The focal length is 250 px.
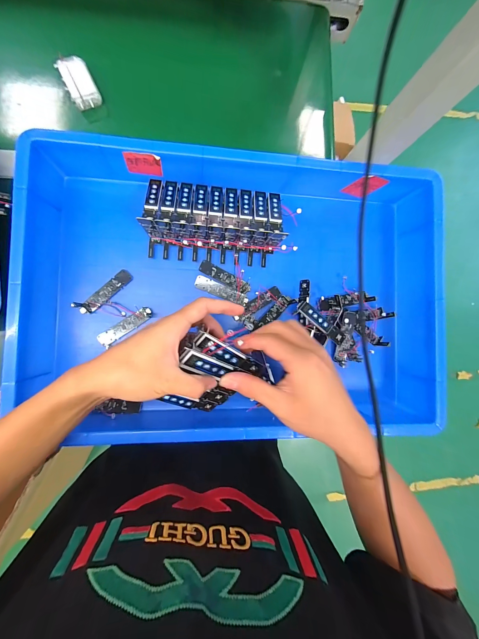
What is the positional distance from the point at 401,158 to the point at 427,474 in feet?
6.57

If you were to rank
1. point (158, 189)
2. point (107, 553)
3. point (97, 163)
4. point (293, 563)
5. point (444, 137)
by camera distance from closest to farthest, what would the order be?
point (107, 553) → point (293, 563) → point (158, 189) → point (97, 163) → point (444, 137)

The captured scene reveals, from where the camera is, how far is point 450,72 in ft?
0.73

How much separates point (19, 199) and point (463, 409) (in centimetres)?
212.2

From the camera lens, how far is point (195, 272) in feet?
1.22

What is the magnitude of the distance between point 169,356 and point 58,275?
24.4 cm

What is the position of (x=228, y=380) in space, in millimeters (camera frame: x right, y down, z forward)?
(-10, 54, 232)

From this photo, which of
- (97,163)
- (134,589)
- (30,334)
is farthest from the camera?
(97,163)

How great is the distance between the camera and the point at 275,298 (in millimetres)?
385

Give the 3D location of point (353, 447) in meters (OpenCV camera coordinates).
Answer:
(0.102, 0.114, 0.233)

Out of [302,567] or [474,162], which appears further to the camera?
[474,162]

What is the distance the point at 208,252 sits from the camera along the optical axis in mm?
374

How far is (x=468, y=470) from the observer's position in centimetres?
159.3

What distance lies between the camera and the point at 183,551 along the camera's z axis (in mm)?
219

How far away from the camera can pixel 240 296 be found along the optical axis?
0.38 metres

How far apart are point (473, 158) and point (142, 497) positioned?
88.30 inches

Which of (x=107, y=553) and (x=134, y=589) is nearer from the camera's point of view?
(x=134, y=589)

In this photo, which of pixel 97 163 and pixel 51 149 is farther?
pixel 97 163

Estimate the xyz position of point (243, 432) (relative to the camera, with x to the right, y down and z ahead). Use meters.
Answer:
(0.005, 0.156, 0.356)

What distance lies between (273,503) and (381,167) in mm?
475

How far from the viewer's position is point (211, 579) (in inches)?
8.00

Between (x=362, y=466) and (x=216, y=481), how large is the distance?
215mm

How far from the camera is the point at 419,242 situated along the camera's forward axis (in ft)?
1.26
